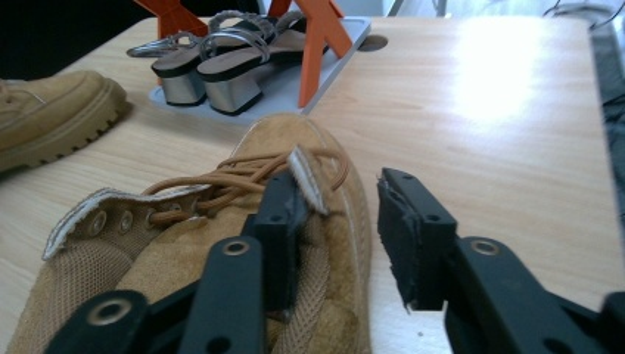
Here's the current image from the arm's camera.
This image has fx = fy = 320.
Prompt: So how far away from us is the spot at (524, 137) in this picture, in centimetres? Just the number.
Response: 28.5

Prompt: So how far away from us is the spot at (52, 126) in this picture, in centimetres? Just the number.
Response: 37.2

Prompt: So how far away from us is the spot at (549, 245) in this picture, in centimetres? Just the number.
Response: 21.7

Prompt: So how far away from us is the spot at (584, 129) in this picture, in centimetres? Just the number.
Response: 27.9

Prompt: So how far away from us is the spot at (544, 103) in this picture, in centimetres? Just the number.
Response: 30.9

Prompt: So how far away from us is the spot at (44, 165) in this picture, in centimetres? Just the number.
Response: 39.3

